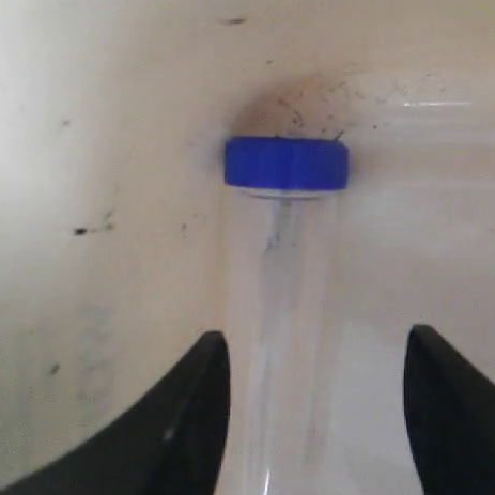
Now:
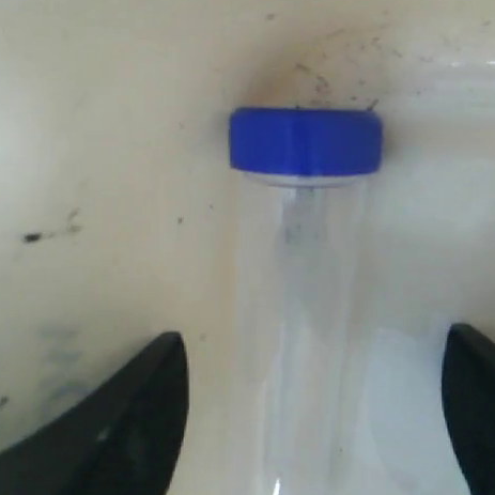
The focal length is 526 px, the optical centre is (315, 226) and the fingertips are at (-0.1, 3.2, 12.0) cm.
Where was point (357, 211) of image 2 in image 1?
[329, 222]
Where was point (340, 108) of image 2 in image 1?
[312, 137]
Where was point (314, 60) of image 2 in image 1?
[293, 98]
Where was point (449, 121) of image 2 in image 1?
[399, 149]
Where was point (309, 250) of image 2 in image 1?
[288, 254]
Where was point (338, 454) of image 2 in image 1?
[312, 436]
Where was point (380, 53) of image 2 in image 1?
[345, 94]
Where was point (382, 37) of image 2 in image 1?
[347, 82]
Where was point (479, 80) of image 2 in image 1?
[422, 117]
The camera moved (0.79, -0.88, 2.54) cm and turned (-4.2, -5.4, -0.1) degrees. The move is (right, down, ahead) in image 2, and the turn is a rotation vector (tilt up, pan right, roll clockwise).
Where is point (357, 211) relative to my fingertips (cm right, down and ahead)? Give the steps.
Same point in image 1: (329, 222)
Lens distortion: small
Corrected for the turn = (329, 222) rotated by (4.2, 5.4, 0.1) degrees = (379, 183)
Shift in y = 183 - 211 = -28 px
Pixels from centre = 183 - 226 = -43 px
Depth = (focal length * move down - pixels from centre * move ahead) / shift = (526 * (-0.88) - (-43) * 2.54) / (-28) = (-462.88 - (-109.22)) / (-28) = -353.66 / (-28) = 12.6 cm
Right of the camera = (x - centre x) * depth / focal length = (357 - 315) * 12.6 / 526 = 1.0 cm
Down from the camera = (y - centre y) * depth / focal length = (211 - 226) * 12.6 / 526 = -0.4 cm
From the fingertips = (right, down, depth) - fingertips = (1.0, -0.4, 12.6) - (-0.1, 3.2, 12.0) = (1.1, -3.6, 0.6) cm
Between the fingers? no
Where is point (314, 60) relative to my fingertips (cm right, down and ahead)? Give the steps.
Same point in image 1: (293, 98)
Lens distortion: small
Corrected for the turn = (293, 98) rotated by (4.2, 5.4, 0.1) degrees = (343, 56)
Shift in x = 343 - 314 = 29 px
Pixels from centre = 343 - 315 = 28 px
Depth = (focal length * move right - pixels from centre * move ahead) / shift = (526 * 0.79 - 28 * 2.54) / 29 = (415.54 - 71.12) / 29 = 344.42 / 29 = 11.9 cm
Right of the camera = (x - centre x) * depth / focal length = (314 - 315) * 11.9 / 526 = 0.0 cm
Down from the camera = (y - centre y) * depth / focal length = (60 - 226) * 11.9 / 526 = -3.8 cm
From the fingertips = (right, down, depth) - fingertips = (0.0, -3.8, 11.9) - (-0.1, 3.2, 12.0) = (0.1, -7.0, -0.1) cm
Between the fingers? no
